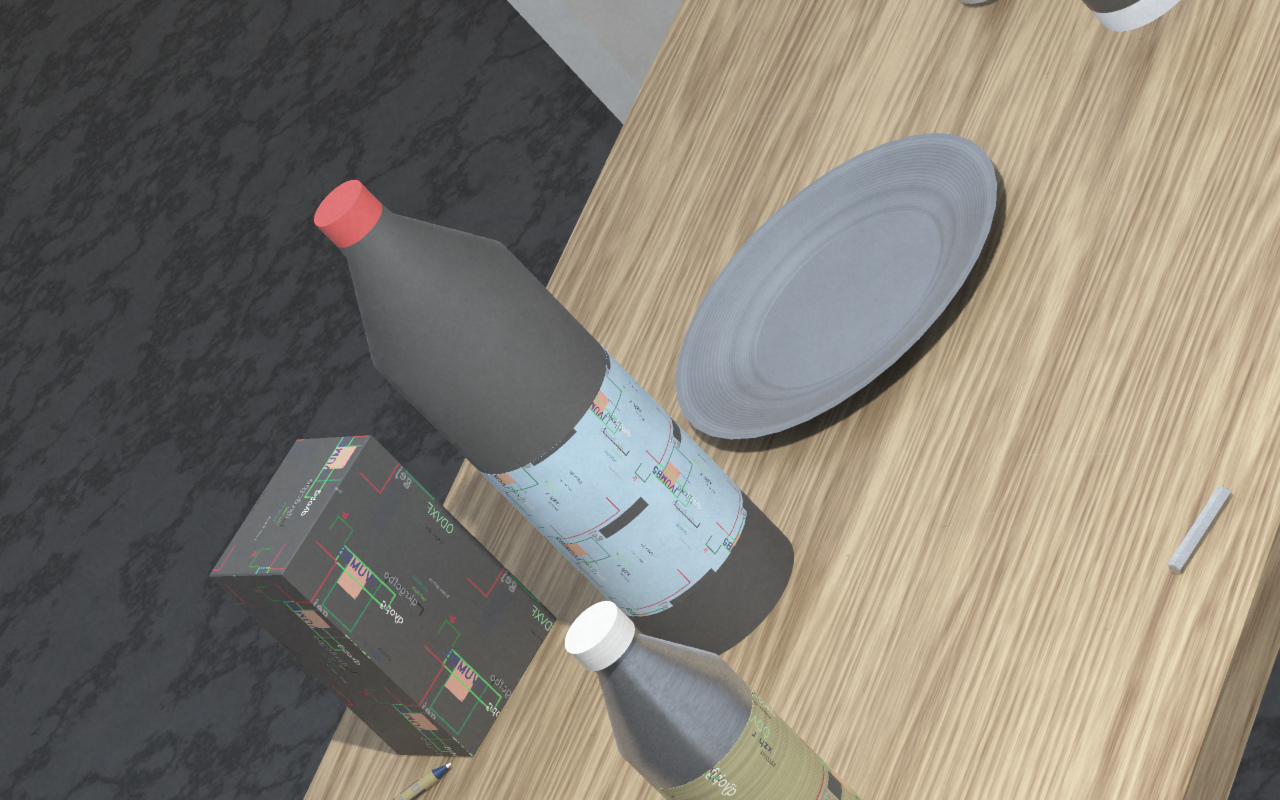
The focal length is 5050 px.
[request] If you measured straight from the spot at (1001, 423) to the bottle near (559, 426) with a ruler, what would you get? Roughly is fine.
[reply] 0.2 meters
[request] Give me the depth of the box near (384, 596). Roughly is fine.
[reply] 2.6 meters
[request] Give the depth of the spot at (657, 613) relative to the camera. Roughly is fine.
[reply] 2.6 meters
[request] Depth ordering question: the spot at (201, 701) in front of the spot at (1120, 207) relative to the camera?
[reply] no
[request] Estimate depth: the spot at (584, 711). Roughly is fine.
[reply] 2.6 meters
[request] I need to know: is the spot at (710, 743) nearer the camera than the spot at (894, 210) is?
[reply] yes
[request] How far back from the lens is the bottle near (559, 426)? Roughly is fine.
[reply] 2.5 meters
[request] Depth to the spot at (1001, 423), please. Roughly is fine.
[reply] 2.5 meters
